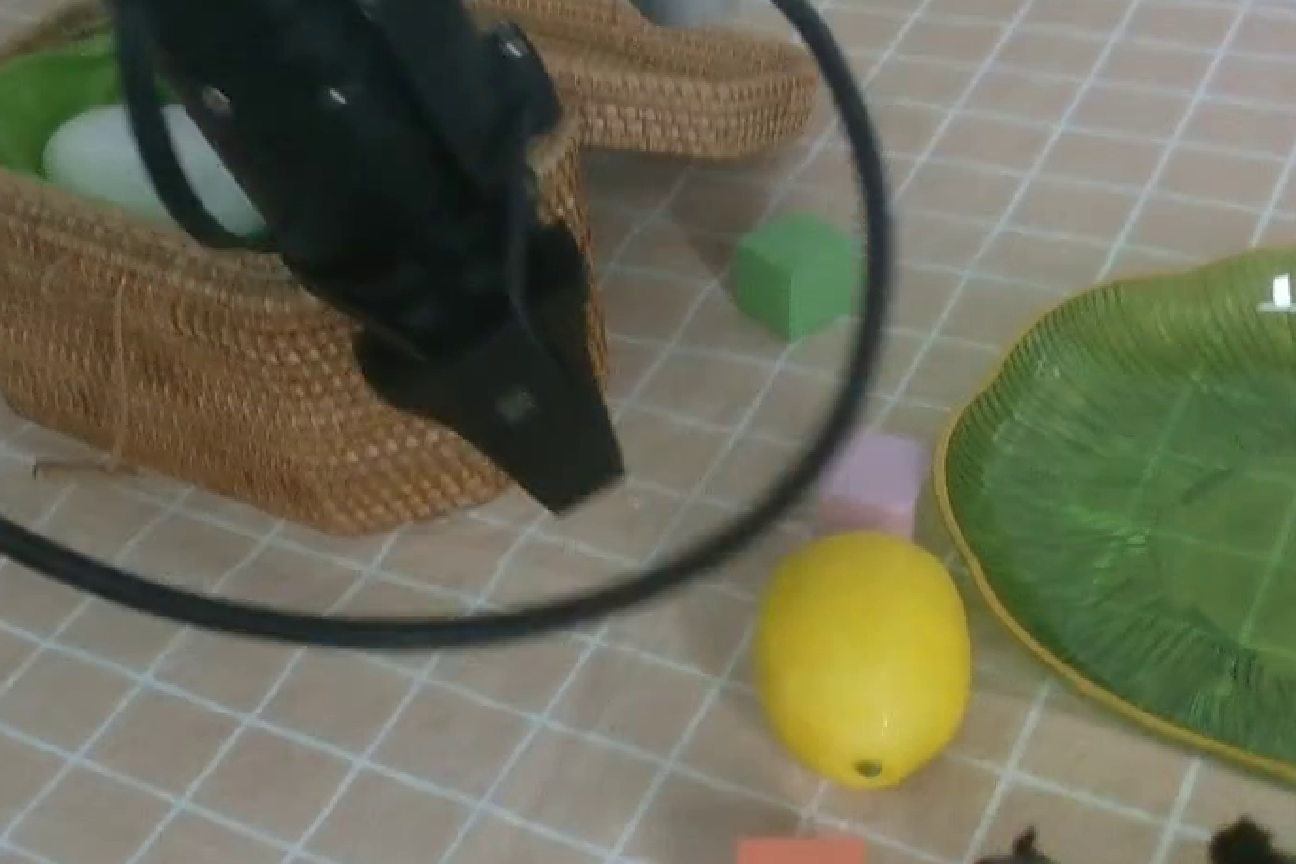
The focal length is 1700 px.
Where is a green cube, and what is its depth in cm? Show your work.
Location: (792, 270)
Endpoints: (731, 276), (858, 276)
Size in the image = 858 - 731 = 127 px
Real size ≈ 5.1 cm
Distance = focal length * real size / size in the image = 1700 * 5.1 / 127 = 68.3 cm
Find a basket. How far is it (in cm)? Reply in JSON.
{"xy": [164, 349], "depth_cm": 62.3}
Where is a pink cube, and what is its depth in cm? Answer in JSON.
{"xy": [874, 477], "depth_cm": 58.3}
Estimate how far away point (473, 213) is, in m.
0.340
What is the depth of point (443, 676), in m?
0.599
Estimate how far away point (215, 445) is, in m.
0.659
